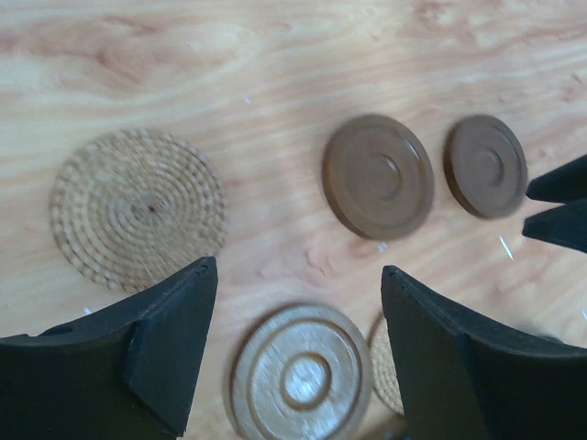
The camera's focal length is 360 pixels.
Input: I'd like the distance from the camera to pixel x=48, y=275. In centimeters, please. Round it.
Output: 21 cm.
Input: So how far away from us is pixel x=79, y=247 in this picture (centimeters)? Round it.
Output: 22 cm.
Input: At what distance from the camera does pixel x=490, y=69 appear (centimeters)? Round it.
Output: 40 cm.
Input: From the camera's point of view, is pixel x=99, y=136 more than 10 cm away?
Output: Yes.
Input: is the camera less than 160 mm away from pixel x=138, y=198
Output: No.
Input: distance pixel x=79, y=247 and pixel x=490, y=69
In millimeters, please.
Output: 433 mm.
